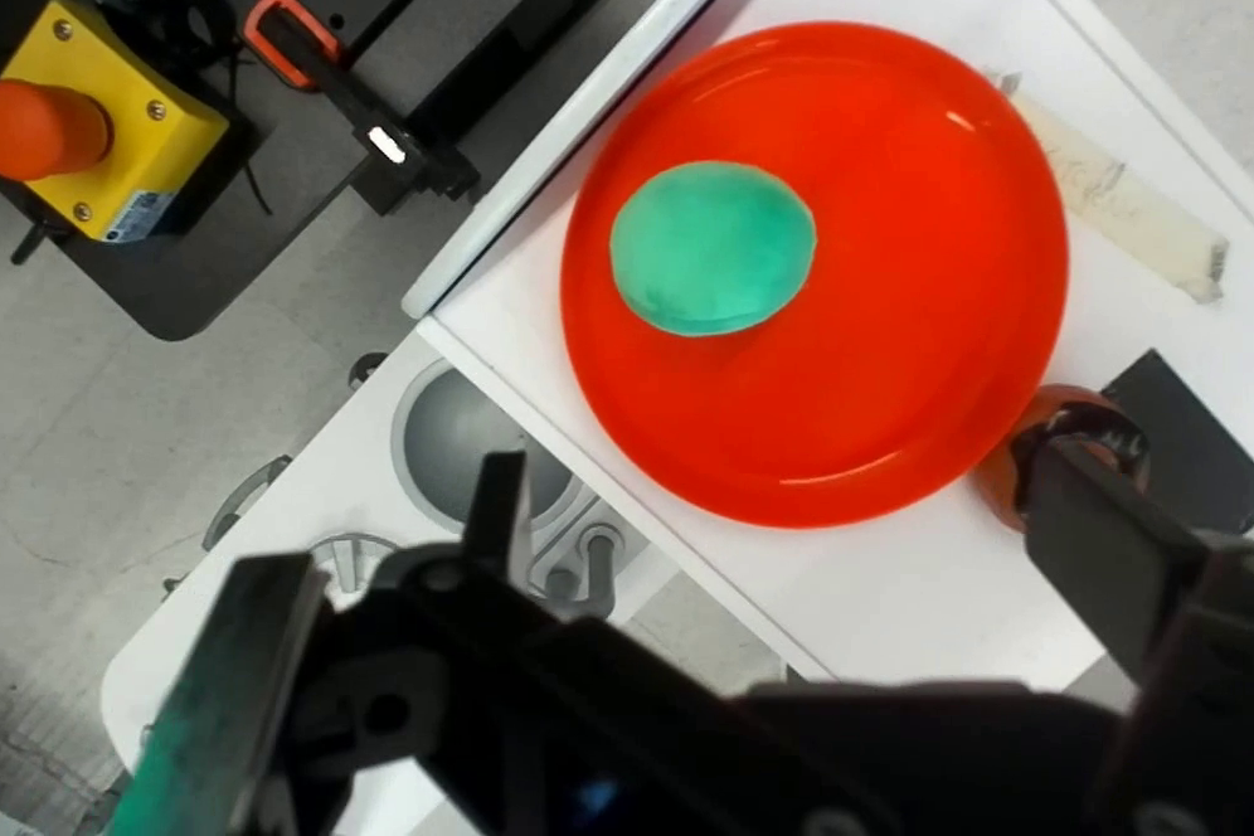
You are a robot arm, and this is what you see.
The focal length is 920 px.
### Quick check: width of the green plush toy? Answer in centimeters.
Around 6.7 centimetres

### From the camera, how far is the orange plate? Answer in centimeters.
Around 35.2 centimetres

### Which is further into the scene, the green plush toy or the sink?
The sink

